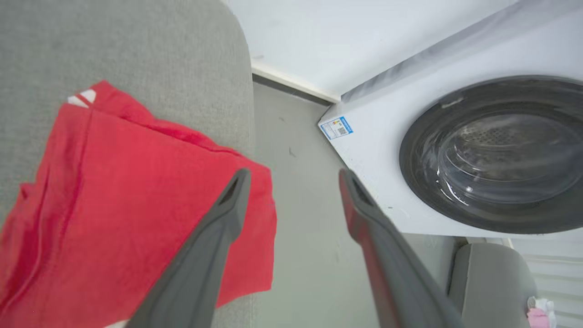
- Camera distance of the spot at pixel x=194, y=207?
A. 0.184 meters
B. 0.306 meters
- A
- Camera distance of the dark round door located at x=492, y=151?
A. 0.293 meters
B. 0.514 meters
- B
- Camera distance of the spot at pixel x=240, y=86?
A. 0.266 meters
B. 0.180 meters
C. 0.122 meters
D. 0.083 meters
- A
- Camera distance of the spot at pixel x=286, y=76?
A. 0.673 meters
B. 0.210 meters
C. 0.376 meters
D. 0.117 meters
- A
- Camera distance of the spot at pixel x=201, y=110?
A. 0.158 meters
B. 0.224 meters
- B
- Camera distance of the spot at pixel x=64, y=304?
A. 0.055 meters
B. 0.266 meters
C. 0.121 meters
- C
